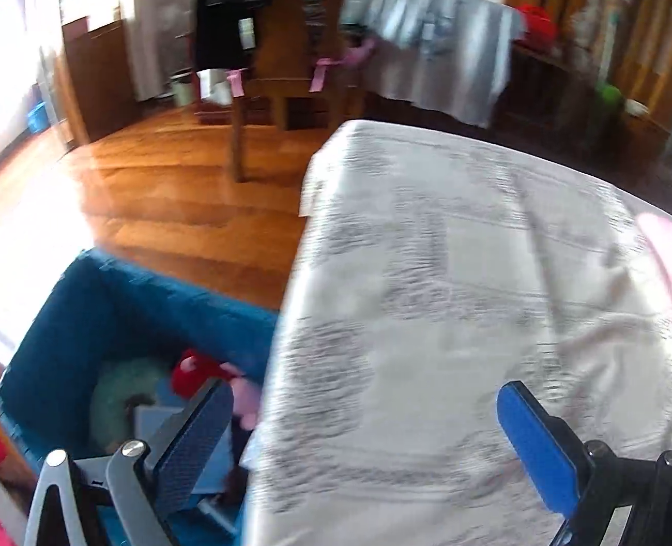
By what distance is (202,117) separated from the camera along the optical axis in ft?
4.763

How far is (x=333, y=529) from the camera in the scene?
14.2cm

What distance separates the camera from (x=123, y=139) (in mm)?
1510

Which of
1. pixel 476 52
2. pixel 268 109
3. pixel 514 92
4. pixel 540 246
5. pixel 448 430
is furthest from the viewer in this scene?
pixel 514 92

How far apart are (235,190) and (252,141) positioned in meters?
0.373

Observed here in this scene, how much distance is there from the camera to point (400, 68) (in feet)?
3.486

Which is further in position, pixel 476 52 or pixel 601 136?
pixel 601 136

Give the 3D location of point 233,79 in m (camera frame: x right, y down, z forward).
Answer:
(-0.339, -0.622, 0.852)

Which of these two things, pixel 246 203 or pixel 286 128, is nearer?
pixel 246 203

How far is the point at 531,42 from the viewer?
1.195m

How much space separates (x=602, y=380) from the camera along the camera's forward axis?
193 millimetres

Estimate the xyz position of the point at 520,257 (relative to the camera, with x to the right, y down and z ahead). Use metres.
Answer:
(0.185, -0.017, 0.281)

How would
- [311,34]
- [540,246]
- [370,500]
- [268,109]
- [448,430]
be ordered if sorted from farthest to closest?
[268,109] → [311,34] → [540,246] → [448,430] → [370,500]

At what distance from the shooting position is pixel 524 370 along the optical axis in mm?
206

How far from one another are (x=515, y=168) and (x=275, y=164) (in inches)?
38.84

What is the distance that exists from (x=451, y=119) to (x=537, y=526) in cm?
139.9

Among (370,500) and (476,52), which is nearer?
(370,500)

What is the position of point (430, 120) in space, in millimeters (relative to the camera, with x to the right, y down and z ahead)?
(397, -670, 1231)

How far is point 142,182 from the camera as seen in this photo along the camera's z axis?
1.177 meters

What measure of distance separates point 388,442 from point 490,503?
3.28 inches

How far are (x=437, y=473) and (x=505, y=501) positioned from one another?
55mm

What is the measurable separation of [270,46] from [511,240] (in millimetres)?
890

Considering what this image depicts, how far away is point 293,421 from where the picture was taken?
0.185 m
